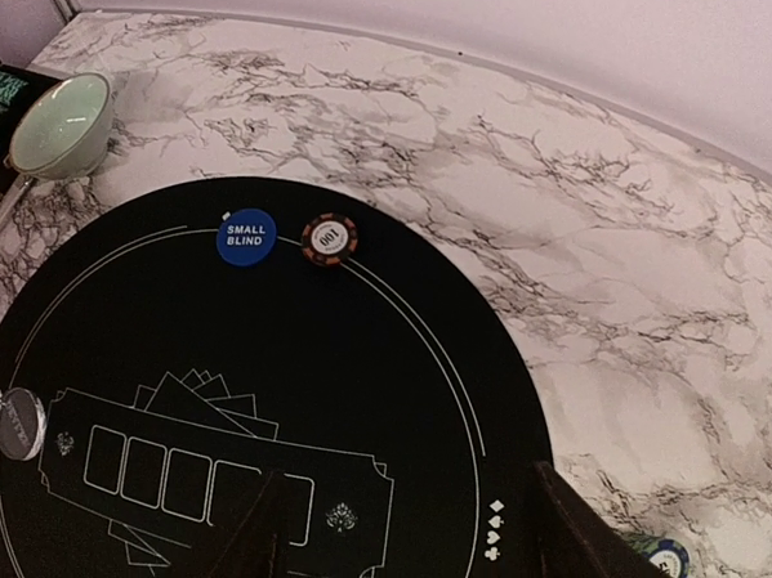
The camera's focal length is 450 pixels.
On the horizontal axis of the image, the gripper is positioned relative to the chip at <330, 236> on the right.
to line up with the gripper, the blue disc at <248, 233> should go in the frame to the right.
